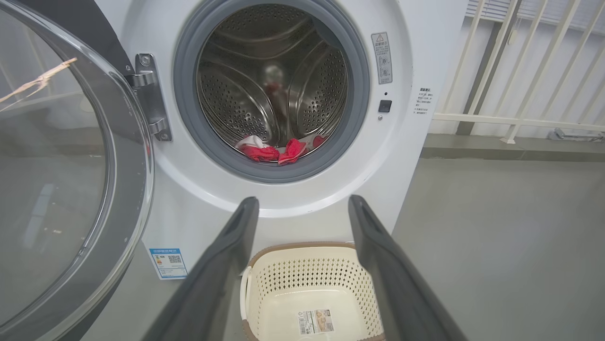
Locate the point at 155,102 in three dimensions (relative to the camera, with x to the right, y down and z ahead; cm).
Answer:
(-23.9, -10.5, 36.4)

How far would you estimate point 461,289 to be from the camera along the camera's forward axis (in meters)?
0.596

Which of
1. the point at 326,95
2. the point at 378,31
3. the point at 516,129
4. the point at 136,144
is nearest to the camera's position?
the point at 136,144

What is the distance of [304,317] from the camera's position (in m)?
0.522

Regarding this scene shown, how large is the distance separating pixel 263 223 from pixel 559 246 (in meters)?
1.001

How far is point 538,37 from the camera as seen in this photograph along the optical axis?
1.154 m

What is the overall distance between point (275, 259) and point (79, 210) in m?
0.373

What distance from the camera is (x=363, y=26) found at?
355 millimetres

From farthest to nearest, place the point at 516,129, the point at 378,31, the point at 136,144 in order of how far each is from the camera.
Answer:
the point at 516,129
the point at 378,31
the point at 136,144

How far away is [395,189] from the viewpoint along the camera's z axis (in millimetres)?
499

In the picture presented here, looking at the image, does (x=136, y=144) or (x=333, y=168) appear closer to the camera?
(x=136, y=144)

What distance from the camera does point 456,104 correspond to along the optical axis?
1.422 meters

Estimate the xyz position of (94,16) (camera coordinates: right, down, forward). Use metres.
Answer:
(-0.232, -0.168, 0.239)

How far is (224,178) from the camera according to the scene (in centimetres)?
45.9

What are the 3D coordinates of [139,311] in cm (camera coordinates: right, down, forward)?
(-37.5, 32.9, 51.0)

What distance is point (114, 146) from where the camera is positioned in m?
0.249

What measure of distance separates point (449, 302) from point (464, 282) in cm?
10.2

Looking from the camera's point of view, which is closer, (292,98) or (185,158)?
(185,158)

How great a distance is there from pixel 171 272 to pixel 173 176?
280mm

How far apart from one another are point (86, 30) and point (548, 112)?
81.56 inches

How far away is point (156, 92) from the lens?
358mm

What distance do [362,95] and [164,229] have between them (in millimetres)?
482

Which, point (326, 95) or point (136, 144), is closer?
point (136, 144)
